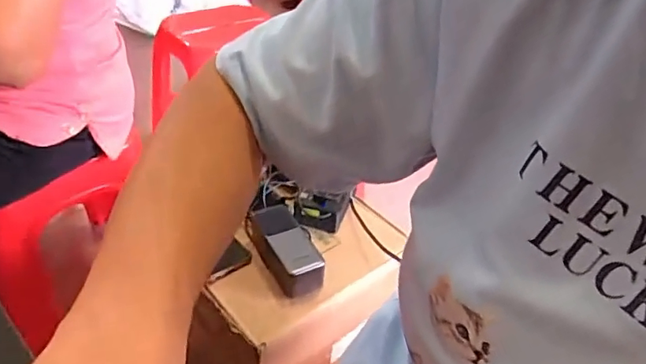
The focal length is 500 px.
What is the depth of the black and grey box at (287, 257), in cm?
66.9
